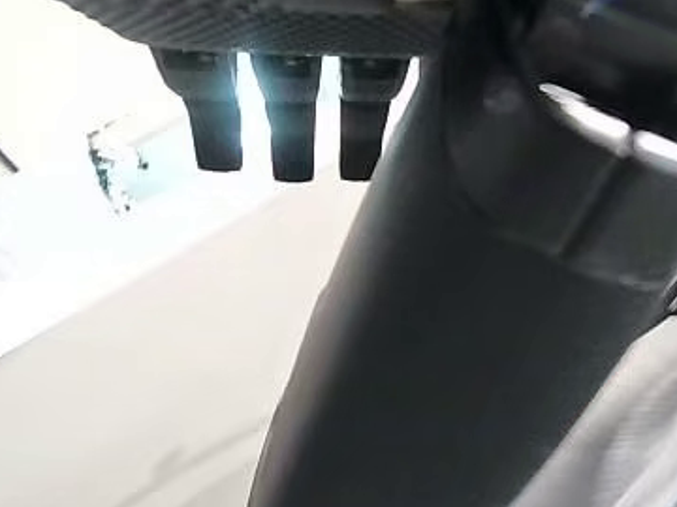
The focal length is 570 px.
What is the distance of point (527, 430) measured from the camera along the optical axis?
0.218ft

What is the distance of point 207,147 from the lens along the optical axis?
141mm

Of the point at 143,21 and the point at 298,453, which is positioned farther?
the point at 298,453

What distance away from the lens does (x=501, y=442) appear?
0.07 meters

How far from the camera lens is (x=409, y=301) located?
61mm

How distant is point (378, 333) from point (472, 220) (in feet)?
0.06

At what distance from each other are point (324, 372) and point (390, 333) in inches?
0.46

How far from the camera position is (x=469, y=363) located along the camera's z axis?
0.205 feet

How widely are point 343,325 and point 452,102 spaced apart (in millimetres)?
28

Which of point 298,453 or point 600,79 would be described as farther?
point 298,453

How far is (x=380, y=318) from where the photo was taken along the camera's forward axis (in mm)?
63

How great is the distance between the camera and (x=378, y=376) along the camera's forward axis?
66mm

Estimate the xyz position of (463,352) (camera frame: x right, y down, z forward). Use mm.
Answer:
(14, 11, 62)

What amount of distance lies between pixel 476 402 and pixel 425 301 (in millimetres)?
14

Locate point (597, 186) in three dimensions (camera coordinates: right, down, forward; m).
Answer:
(0.023, -0.006, 0.050)

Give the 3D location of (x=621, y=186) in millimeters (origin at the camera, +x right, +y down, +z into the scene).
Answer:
(25, -6, 50)

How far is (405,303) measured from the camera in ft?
0.20

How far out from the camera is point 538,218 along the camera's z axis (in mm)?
53
